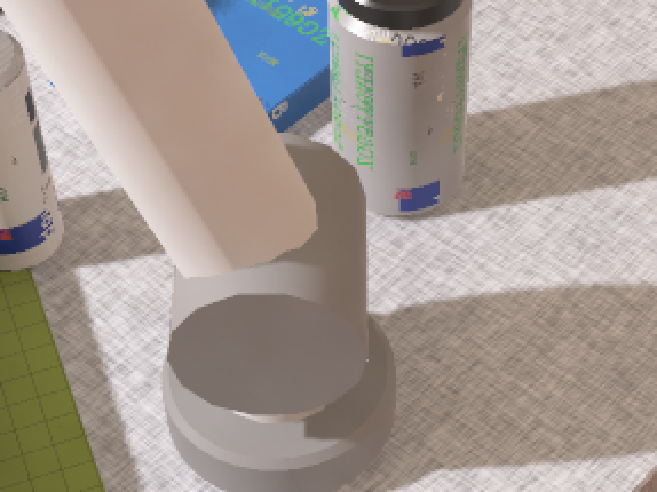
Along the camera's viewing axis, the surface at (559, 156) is 0.92 metres out.
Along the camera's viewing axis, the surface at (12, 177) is 0.82 metres out.
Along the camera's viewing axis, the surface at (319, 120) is 0.95 metres out.
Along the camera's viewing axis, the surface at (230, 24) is 0.97 metres out.
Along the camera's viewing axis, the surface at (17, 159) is 0.81 metres out.
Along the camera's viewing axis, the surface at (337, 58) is 0.83 metres out.
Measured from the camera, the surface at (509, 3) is 1.01 metres away.
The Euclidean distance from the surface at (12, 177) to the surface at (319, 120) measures 0.20 metres.
